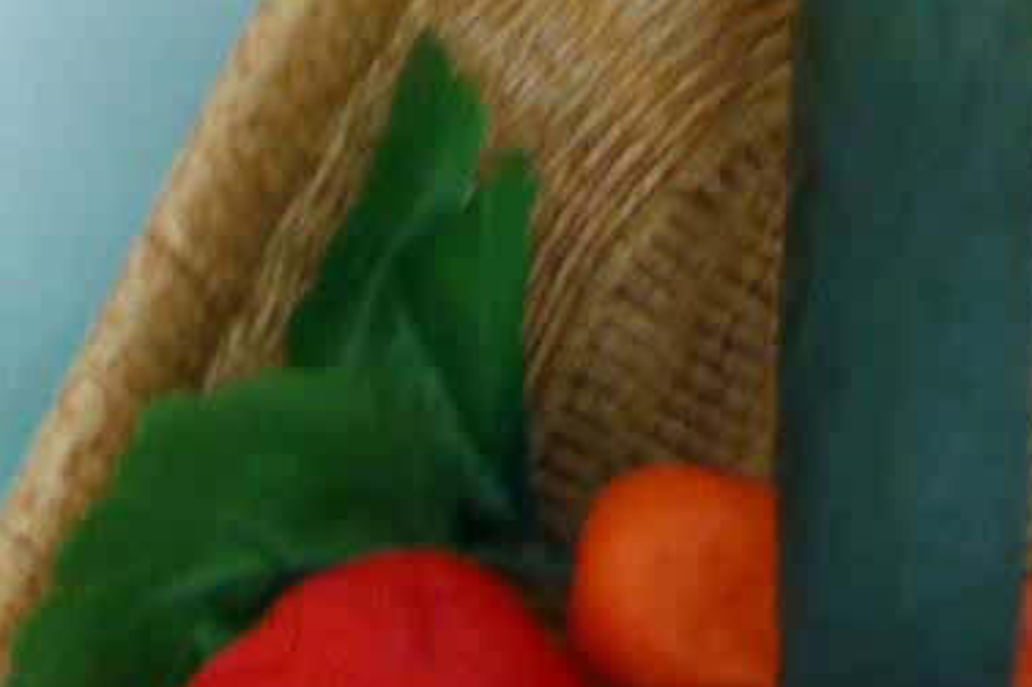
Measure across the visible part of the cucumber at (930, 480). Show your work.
True span ≈ 3.6 cm
Edges: (777, 472), (1031, 486)
Span in the image = √((1031 - 777)² + (486 - 472)²) = 254 px
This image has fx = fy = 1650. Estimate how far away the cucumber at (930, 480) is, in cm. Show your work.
Depth = focal length · true span / span in the image = 1650 · 3.6 / 254 = 23.4 cm
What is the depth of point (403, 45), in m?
0.28
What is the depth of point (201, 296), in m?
0.26
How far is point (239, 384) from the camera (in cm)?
25.7
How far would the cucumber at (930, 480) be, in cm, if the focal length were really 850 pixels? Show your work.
Depth = focal length · true span / span in the image = 850 · 3.6 / 254 = 12.0 cm
